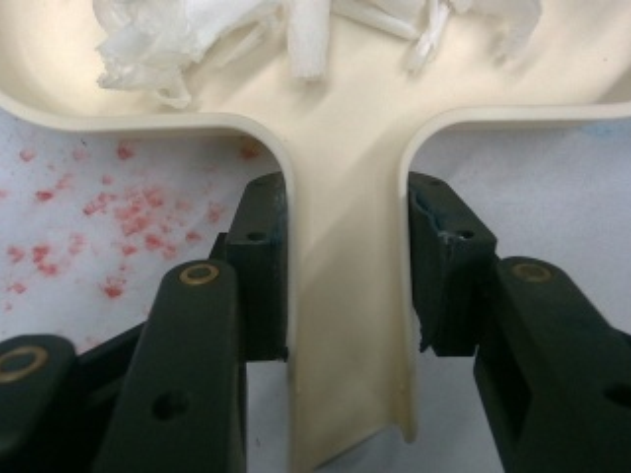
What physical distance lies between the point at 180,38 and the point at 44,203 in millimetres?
57

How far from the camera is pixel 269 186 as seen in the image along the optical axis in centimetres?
8.9

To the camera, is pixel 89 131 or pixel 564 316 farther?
pixel 89 131

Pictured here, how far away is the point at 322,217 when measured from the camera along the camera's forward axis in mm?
101

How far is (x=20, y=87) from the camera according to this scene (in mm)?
95

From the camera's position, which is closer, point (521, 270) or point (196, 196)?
point (521, 270)

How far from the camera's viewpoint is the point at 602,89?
100 mm

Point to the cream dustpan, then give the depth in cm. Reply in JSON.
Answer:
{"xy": [348, 296], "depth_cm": 10.0}

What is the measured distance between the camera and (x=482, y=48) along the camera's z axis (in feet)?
0.33

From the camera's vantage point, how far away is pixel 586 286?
0.356ft

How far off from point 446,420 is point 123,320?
8.8 cm

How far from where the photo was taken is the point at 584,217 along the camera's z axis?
10.8 cm

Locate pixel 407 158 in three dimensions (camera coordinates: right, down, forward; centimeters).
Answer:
(1.9, -1.6, 9.1)

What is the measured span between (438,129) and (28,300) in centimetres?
11.2

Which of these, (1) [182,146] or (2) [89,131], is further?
(1) [182,146]

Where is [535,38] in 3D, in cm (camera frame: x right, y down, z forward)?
(5.2, -4.7, 10.1)

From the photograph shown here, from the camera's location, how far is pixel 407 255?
0.09 metres

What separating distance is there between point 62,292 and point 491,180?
0.12 m
